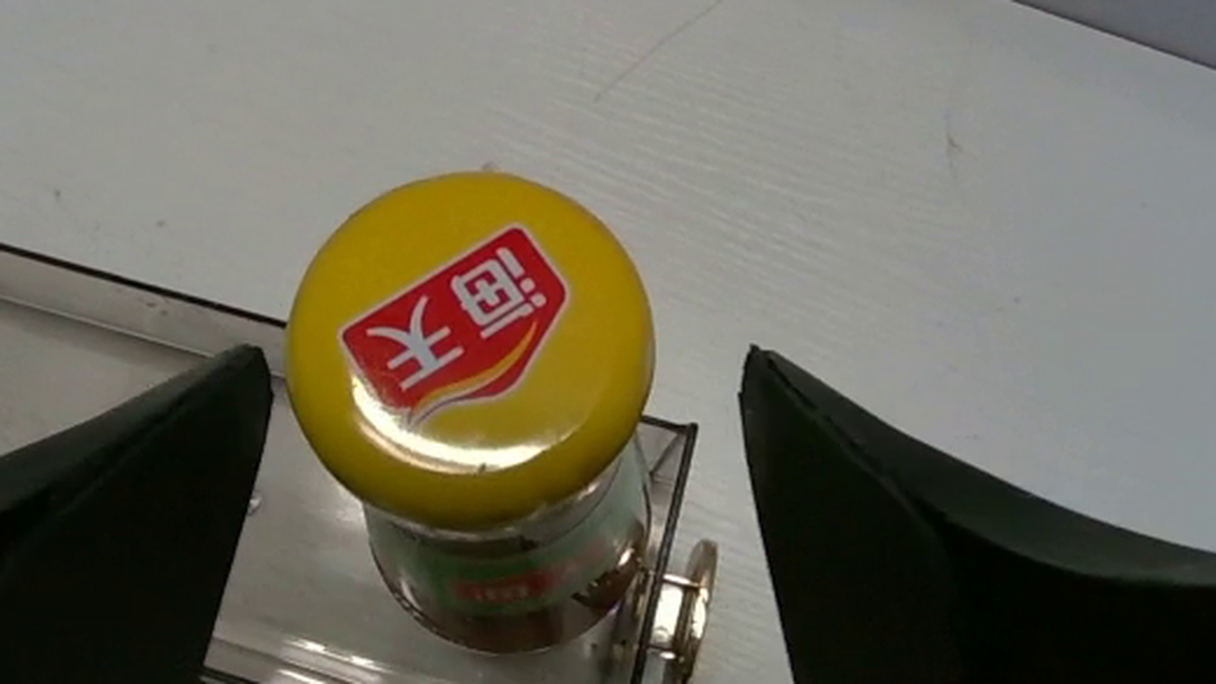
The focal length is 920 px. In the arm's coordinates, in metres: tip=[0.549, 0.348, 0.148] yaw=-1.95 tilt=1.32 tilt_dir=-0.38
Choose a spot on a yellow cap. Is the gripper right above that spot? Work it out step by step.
Yellow cap: pixel (472, 339)
Where the gripper would land: (503, 372)
Error right in the image ≈ 0.001 m
Error up in the image ≈ -0.020 m, ignoring height (the point only appears above the landing spot because of the viewpoint)
Image right, in the arm's axes = (cos(yaw), sin(yaw)) = (cos(-1.95), sin(-1.95)) = (-0.370, -0.929)
Image up, in the arm's axes = (-sin(yaw), cos(yaw)) = (0.929, -0.370)
Move = error right × image right + error up × image up = 0.001 × (-0.370, -0.929) + (-0.020) × (0.929, -0.370) = (-0.019, 0.006) m
Target = tip + move = (0.549, 0.348) + (-0.019, 0.006) = (0.530, 0.354) m
Distance to move = √((-0.019)² + 0.006²) = 0.01992 m
Lined up (within 0.02 m)? 0.01992 < 0.02, so yes
